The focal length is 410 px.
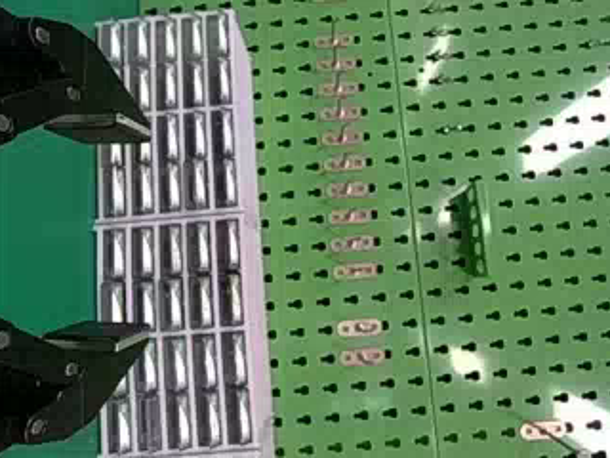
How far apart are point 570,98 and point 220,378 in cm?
79.2

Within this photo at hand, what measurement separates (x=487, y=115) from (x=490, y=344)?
0.42 metres

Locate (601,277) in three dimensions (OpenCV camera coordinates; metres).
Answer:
(0.531, 0.087, 0.704)

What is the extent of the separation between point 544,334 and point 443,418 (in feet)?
0.75

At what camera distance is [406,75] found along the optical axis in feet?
2.56

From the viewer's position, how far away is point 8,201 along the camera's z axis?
18.05 inches

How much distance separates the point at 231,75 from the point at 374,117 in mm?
279

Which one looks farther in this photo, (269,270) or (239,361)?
(269,270)

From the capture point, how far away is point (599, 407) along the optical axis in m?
0.67

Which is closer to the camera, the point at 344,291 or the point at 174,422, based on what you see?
the point at 174,422

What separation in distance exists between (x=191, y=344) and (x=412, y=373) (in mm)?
376

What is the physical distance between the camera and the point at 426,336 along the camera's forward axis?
70.8 cm

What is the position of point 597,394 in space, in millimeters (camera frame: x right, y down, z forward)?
(501, 283, 671)

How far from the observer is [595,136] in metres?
0.74

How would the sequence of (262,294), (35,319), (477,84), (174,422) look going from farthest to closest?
(477,84) → (262,294) → (174,422) → (35,319)

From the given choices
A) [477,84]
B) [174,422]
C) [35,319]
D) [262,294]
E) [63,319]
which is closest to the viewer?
[35,319]

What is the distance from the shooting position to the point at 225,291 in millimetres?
593

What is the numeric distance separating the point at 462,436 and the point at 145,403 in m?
0.51

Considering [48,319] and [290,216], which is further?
[290,216]

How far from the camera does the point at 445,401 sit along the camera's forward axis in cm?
68.9

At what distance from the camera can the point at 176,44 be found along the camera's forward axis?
648 millimetres

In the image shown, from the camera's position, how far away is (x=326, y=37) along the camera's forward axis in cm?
80.2

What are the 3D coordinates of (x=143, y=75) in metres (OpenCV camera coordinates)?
(-0.247, -0.236, 0.645)
